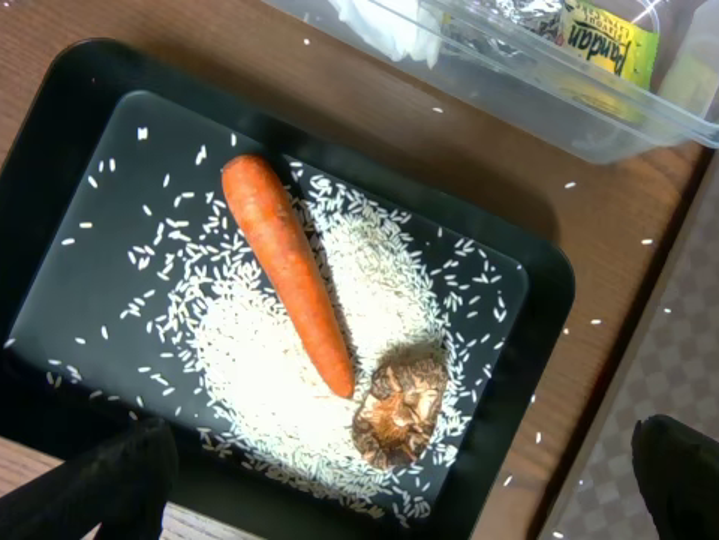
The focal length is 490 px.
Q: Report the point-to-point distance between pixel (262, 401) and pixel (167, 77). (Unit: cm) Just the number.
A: 17.3
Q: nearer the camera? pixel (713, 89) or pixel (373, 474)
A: pixel (713, 89)
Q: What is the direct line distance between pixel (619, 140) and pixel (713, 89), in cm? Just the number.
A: 4.8
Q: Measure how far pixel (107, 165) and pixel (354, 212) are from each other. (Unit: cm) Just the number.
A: 13.3
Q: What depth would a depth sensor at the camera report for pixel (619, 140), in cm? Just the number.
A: 23.8
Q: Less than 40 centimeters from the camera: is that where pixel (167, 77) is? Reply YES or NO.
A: YES.
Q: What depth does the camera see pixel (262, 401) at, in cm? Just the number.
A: 27.3
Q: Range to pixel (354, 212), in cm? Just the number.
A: 27.1
